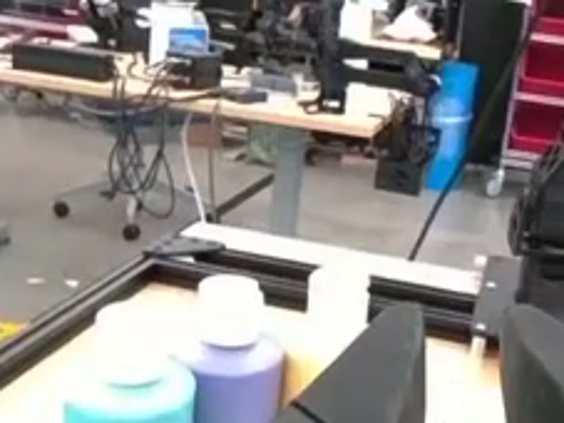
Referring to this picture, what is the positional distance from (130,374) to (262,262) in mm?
476

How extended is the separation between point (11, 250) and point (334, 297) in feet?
9.47

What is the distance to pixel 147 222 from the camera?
3.44 metres

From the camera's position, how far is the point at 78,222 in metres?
3.44

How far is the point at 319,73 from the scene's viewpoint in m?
2.20

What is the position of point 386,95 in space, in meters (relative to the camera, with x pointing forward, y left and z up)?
(2.230, -0.296, 0.322)

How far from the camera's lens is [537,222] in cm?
64.5

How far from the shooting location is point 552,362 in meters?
0.08

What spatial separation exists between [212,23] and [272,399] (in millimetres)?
2368

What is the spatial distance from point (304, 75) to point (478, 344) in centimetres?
170.4

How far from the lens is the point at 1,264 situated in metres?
2.96

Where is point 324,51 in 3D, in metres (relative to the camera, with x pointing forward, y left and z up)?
(2.141, -0.118, 0.425)

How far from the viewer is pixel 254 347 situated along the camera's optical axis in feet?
1.18

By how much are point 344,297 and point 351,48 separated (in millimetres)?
1836

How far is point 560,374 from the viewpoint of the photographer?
7.8 centimetres

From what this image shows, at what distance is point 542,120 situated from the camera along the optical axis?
4211 mm

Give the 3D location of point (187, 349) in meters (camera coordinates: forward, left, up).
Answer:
(0.352, 0.039, -0.059)

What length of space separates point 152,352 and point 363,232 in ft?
9.91
